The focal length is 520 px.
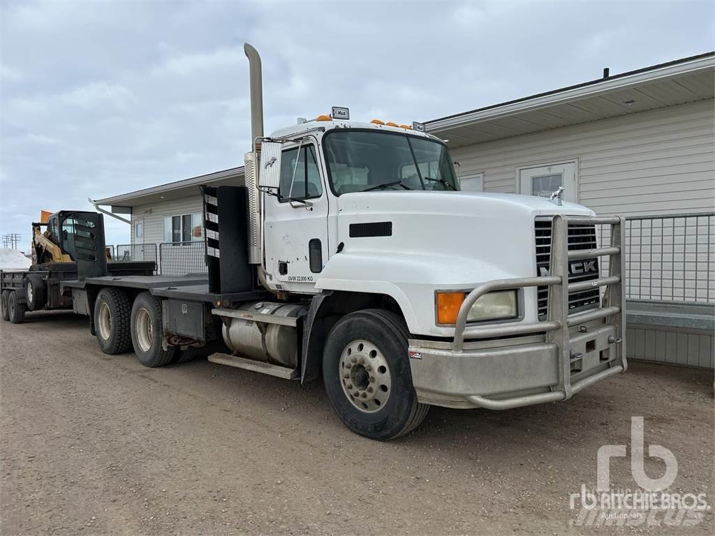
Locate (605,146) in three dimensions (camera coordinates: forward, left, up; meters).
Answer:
(8.53, -4.09, 2.02)

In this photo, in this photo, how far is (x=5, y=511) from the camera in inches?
127

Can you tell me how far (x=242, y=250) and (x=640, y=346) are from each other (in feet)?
17.3

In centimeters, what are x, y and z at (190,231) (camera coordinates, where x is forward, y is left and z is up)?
(1816, 589, 129)

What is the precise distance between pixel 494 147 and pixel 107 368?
7630 mm

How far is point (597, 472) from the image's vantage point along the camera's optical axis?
3695 mm

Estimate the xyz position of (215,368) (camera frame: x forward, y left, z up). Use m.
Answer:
(7.10, 1.96, -1.39)

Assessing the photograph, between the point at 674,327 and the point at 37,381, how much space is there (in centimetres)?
797

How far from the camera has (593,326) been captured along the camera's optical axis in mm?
4371

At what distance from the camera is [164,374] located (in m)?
6.80

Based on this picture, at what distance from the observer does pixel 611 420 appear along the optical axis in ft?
15.6

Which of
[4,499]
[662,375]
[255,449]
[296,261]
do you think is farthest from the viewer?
[662,375]

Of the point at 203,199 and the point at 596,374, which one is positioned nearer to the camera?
the point at 596,374

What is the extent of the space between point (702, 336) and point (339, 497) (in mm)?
5302

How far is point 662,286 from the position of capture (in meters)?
7.10

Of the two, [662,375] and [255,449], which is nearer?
[255,449]

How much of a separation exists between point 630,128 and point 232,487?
7.96m

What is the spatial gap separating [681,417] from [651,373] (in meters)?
1.68

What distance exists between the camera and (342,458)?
13.0 feet

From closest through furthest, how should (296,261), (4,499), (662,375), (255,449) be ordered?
(4,499) → (255,449) → (296,261) → (662,375)

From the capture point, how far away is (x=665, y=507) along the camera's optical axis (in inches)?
126

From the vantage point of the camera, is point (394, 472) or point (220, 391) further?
point (220, 391)

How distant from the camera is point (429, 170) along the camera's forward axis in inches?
205
